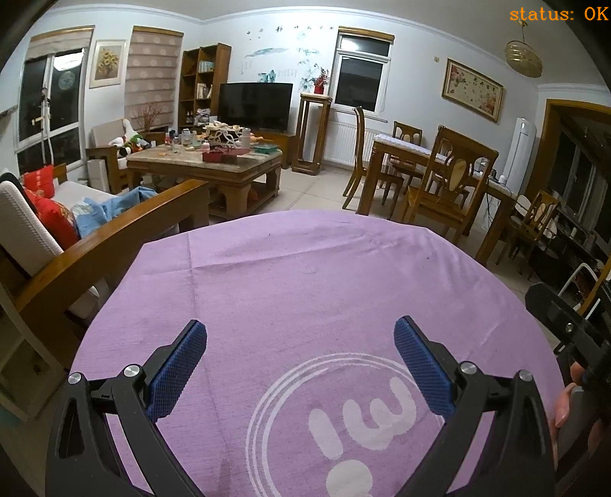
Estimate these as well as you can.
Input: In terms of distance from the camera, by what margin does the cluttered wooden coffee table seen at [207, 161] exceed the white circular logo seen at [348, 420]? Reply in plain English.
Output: Something like 140.6 cm.
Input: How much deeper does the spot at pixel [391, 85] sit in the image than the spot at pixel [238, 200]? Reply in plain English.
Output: 96.0 cm behind.
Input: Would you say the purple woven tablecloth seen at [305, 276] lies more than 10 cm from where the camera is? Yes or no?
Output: yes
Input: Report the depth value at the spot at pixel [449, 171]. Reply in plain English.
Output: Looks like 124.0 cm.
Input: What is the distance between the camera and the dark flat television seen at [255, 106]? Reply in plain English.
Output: It's roughly 294.2 cm from the lens.
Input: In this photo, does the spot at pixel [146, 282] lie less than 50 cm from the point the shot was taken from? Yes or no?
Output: yes
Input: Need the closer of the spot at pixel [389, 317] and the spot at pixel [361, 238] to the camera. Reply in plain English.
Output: The spot at pixel [389, 317] is in front.
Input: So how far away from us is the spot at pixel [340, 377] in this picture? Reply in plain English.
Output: Looks like 17.1 cm.
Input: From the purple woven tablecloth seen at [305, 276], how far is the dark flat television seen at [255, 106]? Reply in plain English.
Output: Around 355.8 cm, point to point.
